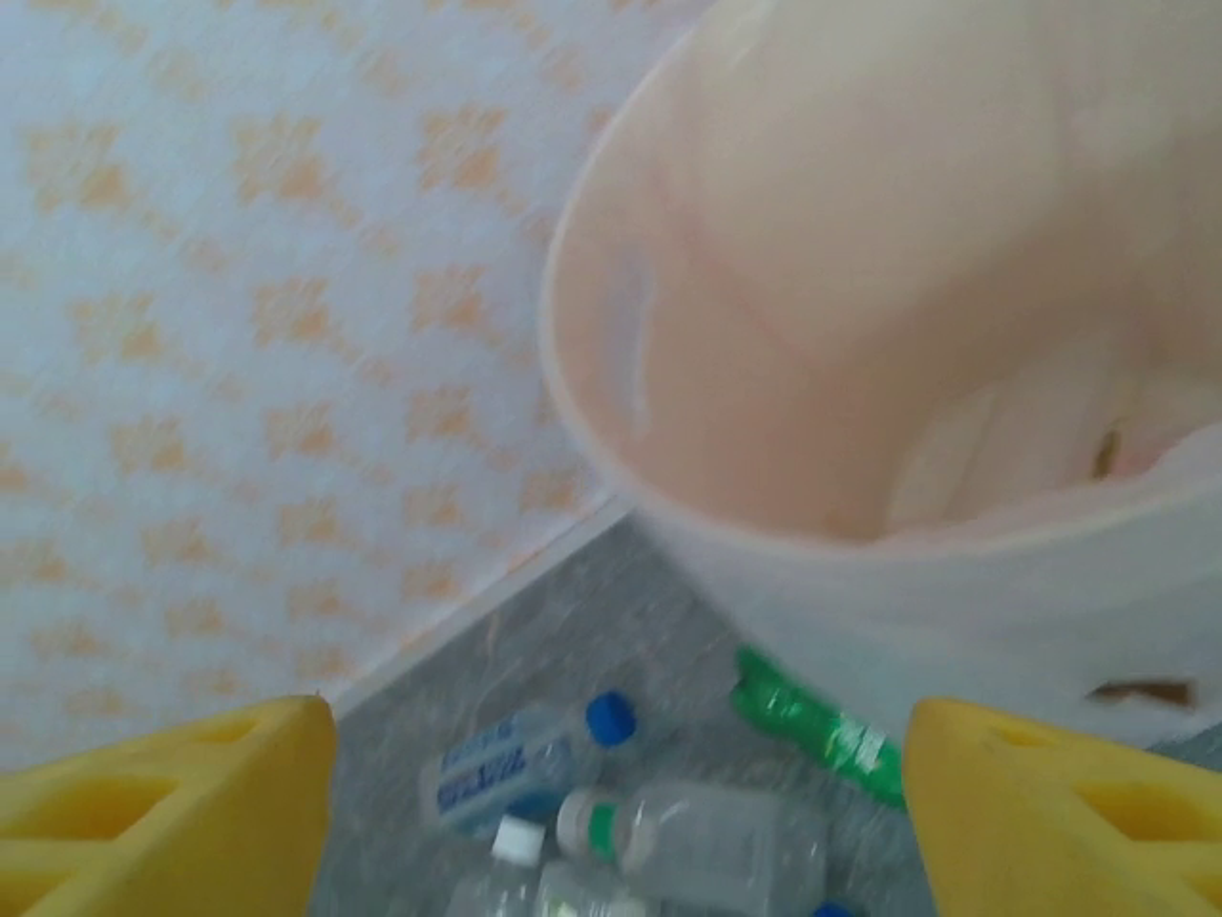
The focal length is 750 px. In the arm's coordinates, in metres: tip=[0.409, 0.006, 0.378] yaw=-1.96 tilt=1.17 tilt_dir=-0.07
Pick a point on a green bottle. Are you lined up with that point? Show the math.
Green bottle: at (846, 746)
Spot straight below the gripper: (1092, 904)
Gap right in the picture ≈ -0.079 m
Gap up in the picture ≈ 0.068 m
Picture right, in the arm's axes = (cos(yaw), sin(yaw)) = (cos(-1.96), sin(-1.96)) = (-0.379, -0.925)
Picture up, in the arm's axes = (-sin(yaw), cos(yaw)) = (0.925, -0.379)
Move = gap right · picture right + gap up · picture up = -0.079 · (-0.379, -0.925) + 0.068 · (0.925, -0.379) = (0.093, 0.047) m
Target = tip + move = (0.409, 0.006) + (0.093, 0.047) = (0.502, 0.053) m
Length of the move = √(0.093² + 0.047²) = 0.104 m
Lined up (within 0.02 m)? 0.104 ≥ 0.02, so no
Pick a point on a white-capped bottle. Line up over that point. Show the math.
White-capped bottle: at (701, 845)
Spot straight below the gripper: (1092, 904)
Gap right in the picture ≈ -0.167 m
Gap up in the picture ≈ 0.031 m
Picture right, in the arm's axes = (cos(yaw), sin(yaw)) = (cos(-1.96), sin(-1.96)) = (-0.379, -0.925)
Picture up, in the arm's axes = (-sin(yaw), cos(yaw)) = (0.925, -0.379)
Move = gap right · picture right + gap up · picture up = -0.167 · (-0.379, -0.925) + 0.031 · (0.925, -0.379) = (0.092, 0.143) m
Target = tip + move = (0.409, 0.006) + (0.092, 0.143) = (0.501, 0.149) m
Length of the move = √(0.092² + 0.143²) = 0.170 m
Lined up to begin with (within 0.02 m)? 0.170 ≥ 0.02, so no
